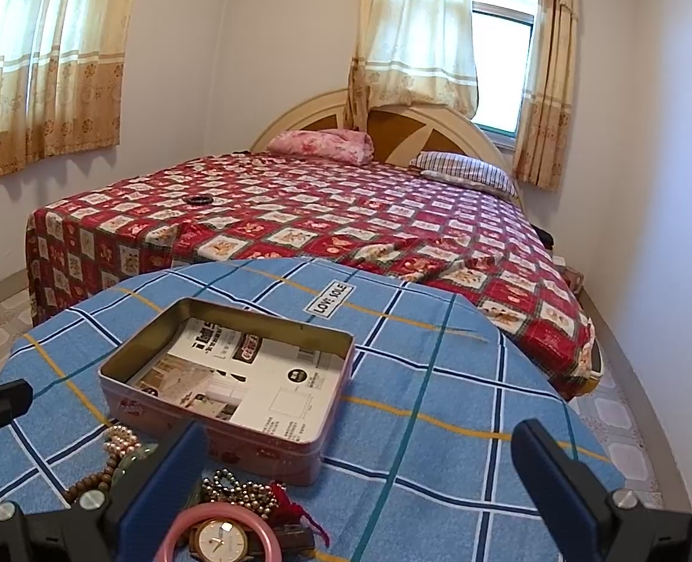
Compute the depth of the spot at pixel (x=70, y=325) in camera coordinates.
~346 millimetres
Give the 3D distance separating the table at (x=457, y=448) and the wristwatch at (x=219, y=543).
~206 millimetres
Of the spot at pixel (x=87, y=115) and the table at (x=457, y=448), which sits deeper in the scene?
the spot at pixel (x=87, y=115)
What distance is the spot at pixel (x=168, y=283) from the camera at?
~471 millimetres
Which sits in front relative to the camera, the spot at pixel (x=42, y=344) or the wristwatch at (x=219, y=543)?
the wristwatch at (x=219, y=543)
Find the depth of the spot at pixel (x=295, y=28).
~2257 millimetres
Can you tell if the spot at pixel (x=624, y=400) is more than 820 millimetres away from the camera?
yep
